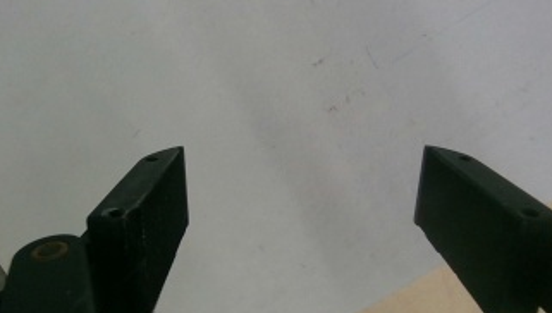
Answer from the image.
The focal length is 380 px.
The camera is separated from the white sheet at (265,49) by 21 cm.
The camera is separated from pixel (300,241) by 22 cm.
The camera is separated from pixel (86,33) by 20 cm.
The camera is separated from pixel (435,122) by 22 cm.
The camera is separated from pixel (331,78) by 21 cm.
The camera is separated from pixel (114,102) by 21 cm.
